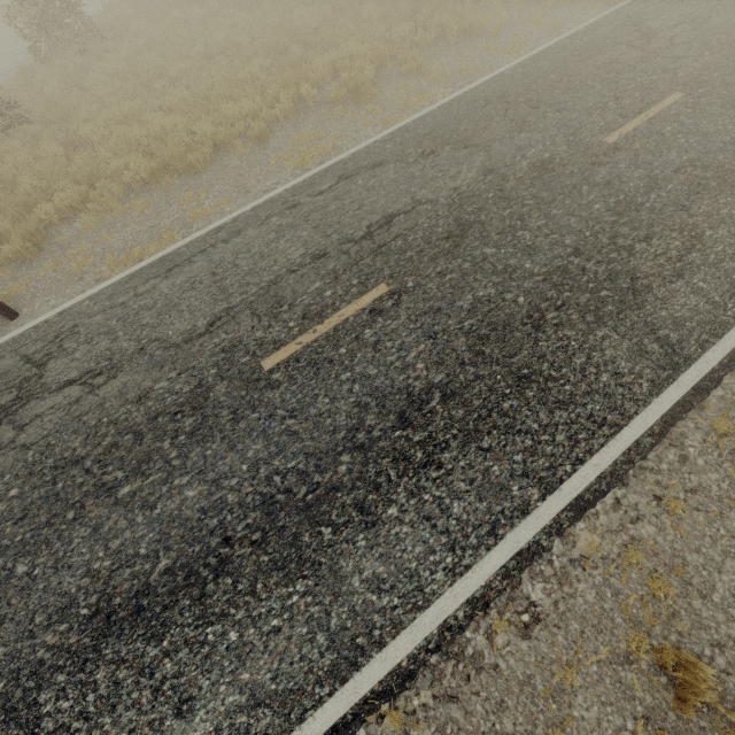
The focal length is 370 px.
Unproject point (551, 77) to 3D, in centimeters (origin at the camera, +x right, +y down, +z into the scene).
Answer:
(414, -651, 825)

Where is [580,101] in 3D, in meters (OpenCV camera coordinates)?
(4.39, -5.48, 7.57)

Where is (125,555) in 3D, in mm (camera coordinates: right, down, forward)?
(-2747, 2134, 4176)

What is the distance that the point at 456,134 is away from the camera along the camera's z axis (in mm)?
7582

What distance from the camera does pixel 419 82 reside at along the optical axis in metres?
9.34

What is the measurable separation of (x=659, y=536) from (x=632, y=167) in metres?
6.02

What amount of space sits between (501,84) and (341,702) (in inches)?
446

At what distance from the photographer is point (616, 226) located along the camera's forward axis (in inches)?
227

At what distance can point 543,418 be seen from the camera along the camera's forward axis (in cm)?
445

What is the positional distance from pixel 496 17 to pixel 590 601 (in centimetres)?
1429

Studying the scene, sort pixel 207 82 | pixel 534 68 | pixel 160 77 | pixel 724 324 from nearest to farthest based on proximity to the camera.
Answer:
1. pixel 724 324
2. pixel 534 68
3. pixel 207 82
4. pixel 160 77

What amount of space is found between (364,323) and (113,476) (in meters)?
3.85

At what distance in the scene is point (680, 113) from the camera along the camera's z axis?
6961 millimetres

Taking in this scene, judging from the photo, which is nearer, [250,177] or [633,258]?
[633,258]

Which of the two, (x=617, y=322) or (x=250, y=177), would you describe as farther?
(x=250, y=177)

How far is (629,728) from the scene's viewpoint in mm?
3211

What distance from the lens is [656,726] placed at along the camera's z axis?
3.20 meters

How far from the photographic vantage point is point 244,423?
4820 mm

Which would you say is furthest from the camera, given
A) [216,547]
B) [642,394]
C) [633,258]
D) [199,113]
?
[199,113]

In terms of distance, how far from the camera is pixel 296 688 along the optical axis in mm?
3480

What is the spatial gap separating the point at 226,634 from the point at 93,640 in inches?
56.1

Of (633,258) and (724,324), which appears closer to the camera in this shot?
(724,324)

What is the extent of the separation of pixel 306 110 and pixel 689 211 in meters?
8.54
